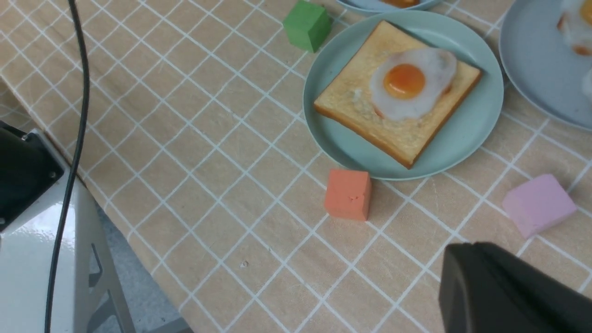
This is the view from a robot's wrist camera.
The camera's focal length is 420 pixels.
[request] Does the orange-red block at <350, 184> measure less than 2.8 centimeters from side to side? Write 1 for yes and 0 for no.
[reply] 0
